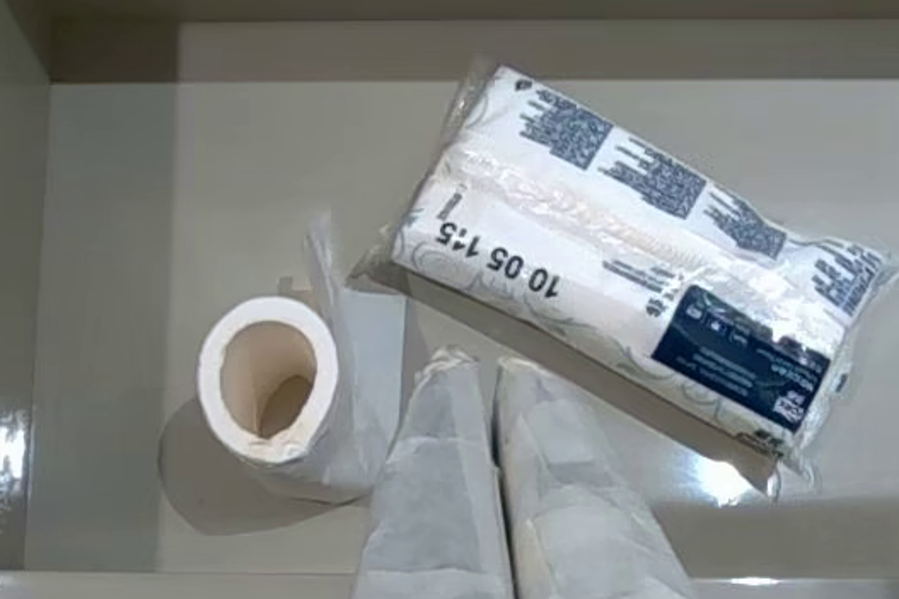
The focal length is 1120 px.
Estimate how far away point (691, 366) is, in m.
0.456
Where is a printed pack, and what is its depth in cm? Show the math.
Position in the image: (642, 273)
Edge pixels: (435, 161), (849, 364)
Apparent size = √((849 - 435)² + (364 - 161)²) = 461 px
True size ≈ 19.5 cm
Distance from the camera = focal length · true size / apparent size = 1120 · 19.5 / 461 = 47.4 cm
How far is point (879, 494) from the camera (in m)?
0.494
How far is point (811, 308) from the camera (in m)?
0.462
